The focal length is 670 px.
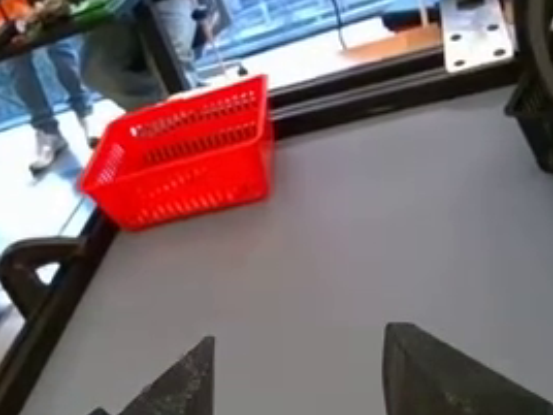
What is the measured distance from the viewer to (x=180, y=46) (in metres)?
2.30

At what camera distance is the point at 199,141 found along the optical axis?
588 mm

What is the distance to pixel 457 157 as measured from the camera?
47.7cm

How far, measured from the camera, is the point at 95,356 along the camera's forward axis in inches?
16.46

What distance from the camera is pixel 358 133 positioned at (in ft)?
1.81

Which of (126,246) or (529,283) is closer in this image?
(529,283)

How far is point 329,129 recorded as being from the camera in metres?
0.57

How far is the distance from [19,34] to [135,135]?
1.44 meters

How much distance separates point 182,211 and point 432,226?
0.20 meters

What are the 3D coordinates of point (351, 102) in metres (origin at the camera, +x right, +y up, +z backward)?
(0.061, 0.087, -0.567)

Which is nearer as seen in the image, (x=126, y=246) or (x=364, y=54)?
(x=126, y=246)

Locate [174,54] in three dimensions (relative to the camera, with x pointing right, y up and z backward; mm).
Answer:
(-338, 499, -2197)

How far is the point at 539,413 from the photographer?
0.240ft

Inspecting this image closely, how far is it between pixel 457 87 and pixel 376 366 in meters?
0.28

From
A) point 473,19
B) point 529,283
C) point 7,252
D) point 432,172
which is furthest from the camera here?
point 473,19

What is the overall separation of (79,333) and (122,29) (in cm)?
193.6

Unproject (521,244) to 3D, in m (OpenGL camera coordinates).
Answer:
(0.135, -0.021, -0.382)

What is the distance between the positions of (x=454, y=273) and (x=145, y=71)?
2099 millimetres

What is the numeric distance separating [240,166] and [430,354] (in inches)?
16.06

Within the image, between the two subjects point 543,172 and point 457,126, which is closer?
point 543,172

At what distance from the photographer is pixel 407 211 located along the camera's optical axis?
44.1cm

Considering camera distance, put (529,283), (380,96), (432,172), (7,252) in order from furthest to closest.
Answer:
(380,96) → (7,252) → (432,172) → (529,283)

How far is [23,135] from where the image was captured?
139.43 inches
